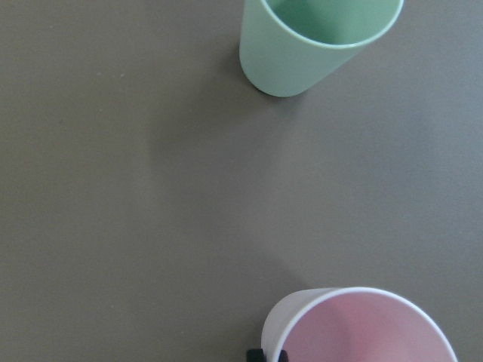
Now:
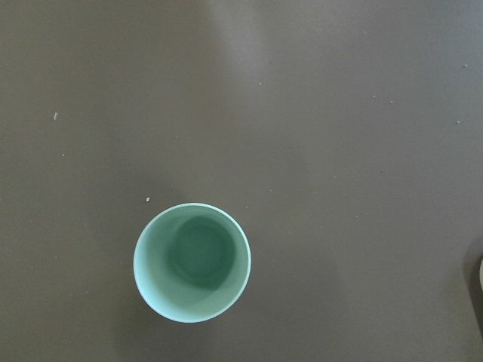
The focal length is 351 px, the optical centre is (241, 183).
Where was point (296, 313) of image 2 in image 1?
[391, 159]
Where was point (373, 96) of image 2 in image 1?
out of view
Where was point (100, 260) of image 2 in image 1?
[158, 42]
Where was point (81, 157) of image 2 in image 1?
out of view
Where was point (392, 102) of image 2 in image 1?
out of view
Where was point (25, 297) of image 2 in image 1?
[46, 64]
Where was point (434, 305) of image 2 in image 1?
out of view
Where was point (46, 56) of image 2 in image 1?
out of view
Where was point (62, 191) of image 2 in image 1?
out of view
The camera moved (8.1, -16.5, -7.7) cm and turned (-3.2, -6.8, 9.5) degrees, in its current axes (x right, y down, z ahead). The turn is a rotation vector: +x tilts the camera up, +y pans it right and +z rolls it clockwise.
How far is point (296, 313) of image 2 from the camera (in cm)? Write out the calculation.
Same point in image 1: (391, 159)
Lens distortion: small
With the camera's turn undone = (391, 159) rotated by (3.2, 6.8, -9.5) degrees = (436, 107)
Disparity in y = 107 - 313 = -206 px
Pixels from centre = 107 - 183 = -76 px
Depth = (focal length * move down - pixels from centre * move ahead) / disparity = (351 * (-16.5) - (-76) * (-7.7)) / (-206) = (-5791.5 - 585.2) / (-206) = -6376.7 / (-206) = 31.0 cm
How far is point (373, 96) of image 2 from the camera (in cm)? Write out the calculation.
Same point in image 1: out of view, so can't triangulate
Estimated depth: about 33.6 cm
